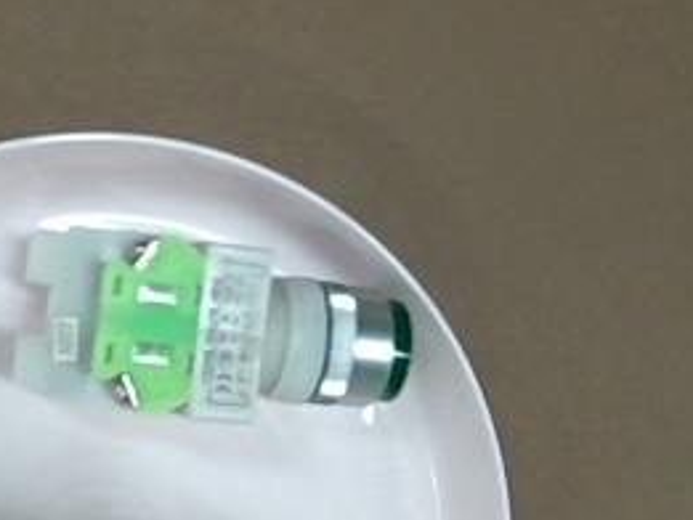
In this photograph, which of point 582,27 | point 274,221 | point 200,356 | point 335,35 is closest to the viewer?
point 200,356

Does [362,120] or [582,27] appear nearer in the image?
[362,120]

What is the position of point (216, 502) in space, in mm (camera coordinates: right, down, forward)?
(-30, 55, 233)

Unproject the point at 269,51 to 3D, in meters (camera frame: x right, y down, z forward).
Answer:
(-0.018, -0.049, 0.241)

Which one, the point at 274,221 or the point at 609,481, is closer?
the point at 274,221

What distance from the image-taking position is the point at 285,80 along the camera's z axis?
0.243 m

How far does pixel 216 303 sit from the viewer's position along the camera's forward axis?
206 millimetres

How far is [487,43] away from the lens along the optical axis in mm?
261

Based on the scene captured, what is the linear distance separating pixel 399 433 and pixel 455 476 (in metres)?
0.016

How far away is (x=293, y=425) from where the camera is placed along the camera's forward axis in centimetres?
23.8

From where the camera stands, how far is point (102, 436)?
0.224 m

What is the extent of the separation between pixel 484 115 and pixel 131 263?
10.3 cm

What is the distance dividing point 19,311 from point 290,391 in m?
0.061

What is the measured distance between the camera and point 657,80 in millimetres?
278

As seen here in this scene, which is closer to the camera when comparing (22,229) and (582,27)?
(22,229)

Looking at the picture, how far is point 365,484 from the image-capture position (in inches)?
9.59

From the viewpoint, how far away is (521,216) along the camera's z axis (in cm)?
26.4

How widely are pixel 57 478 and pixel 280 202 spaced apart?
0.257ft

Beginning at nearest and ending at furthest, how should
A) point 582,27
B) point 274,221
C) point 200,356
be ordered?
1. point 200,356
2. point 274,221
3. point 582,27

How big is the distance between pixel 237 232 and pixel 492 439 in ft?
0.243

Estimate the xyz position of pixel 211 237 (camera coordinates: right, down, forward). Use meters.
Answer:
(-0.030, -0.005, 0.225)

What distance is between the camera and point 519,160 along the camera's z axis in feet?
0.865

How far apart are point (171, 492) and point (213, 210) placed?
0.211ft
